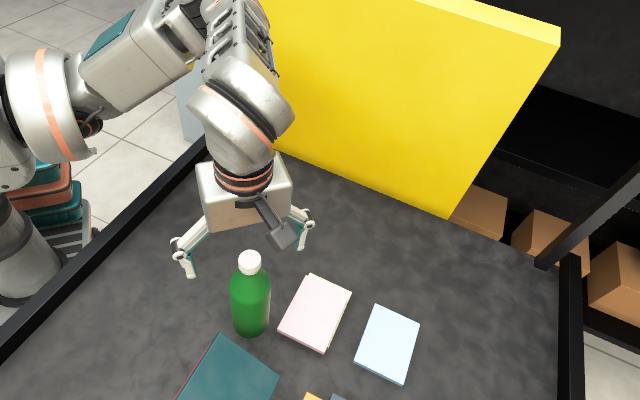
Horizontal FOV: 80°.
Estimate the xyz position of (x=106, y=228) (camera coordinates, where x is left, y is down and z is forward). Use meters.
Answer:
(0.446, 0.060, 0.800)

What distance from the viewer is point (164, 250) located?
32.66 inches

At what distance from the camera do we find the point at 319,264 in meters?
0.858

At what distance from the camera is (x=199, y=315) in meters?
0.750

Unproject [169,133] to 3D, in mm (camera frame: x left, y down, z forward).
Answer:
(920, -406, 2338)

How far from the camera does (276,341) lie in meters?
0.738

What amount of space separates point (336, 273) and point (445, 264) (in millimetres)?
265

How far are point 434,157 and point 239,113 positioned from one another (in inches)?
25.56

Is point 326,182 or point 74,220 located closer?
point 326,182

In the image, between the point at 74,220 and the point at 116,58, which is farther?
the point at 74,220

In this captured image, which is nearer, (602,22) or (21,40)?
(602,22)

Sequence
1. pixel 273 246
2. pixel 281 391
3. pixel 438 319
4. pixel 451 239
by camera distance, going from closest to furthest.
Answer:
pixel 273 246, pixel 281 391, pixel 438 319, pixel 451 239

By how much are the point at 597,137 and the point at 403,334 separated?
748 millimetres

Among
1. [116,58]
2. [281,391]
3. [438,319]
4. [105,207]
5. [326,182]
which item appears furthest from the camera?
[105,207]

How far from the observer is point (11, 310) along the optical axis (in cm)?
103.7

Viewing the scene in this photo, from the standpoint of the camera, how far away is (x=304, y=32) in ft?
2.615

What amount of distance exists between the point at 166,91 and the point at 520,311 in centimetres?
249.0

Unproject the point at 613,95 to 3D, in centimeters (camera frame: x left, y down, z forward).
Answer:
(-83.7, -29.8, 109.1)

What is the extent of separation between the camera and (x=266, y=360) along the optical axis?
2.339 ft

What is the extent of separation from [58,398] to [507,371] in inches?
32.06

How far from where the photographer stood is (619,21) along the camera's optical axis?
97.3 centimetres

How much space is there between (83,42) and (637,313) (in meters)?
3.529

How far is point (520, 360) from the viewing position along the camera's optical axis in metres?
0.777
